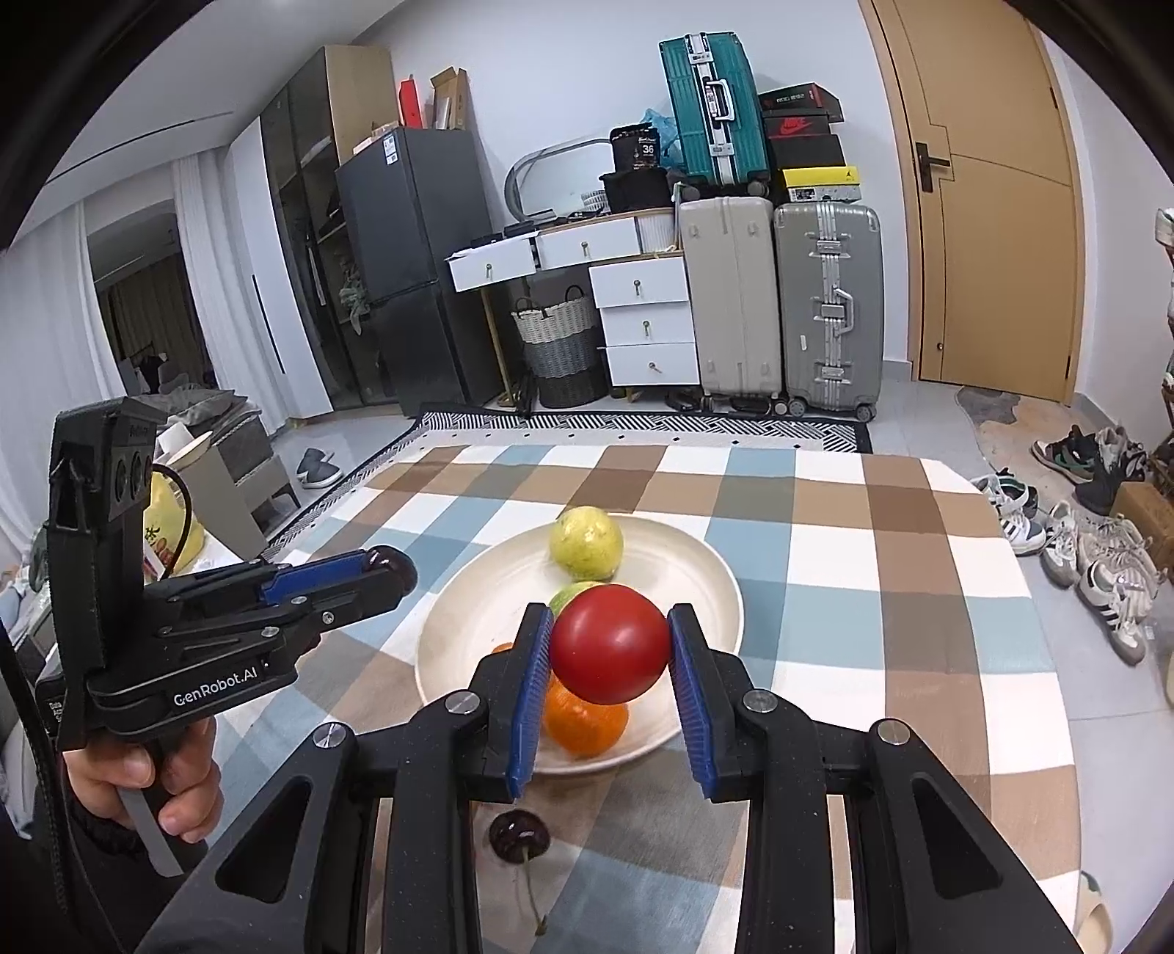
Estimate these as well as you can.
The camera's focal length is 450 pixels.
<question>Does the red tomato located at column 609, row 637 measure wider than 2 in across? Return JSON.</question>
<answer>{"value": false}</answer>
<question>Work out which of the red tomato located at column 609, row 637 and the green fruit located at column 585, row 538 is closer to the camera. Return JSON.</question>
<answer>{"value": "red tomato"}</answer>
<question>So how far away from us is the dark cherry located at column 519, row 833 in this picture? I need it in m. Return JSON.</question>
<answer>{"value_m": 0.170}</answer>
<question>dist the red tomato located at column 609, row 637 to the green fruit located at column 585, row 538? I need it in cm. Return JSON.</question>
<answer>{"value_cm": 20.4}</answer>
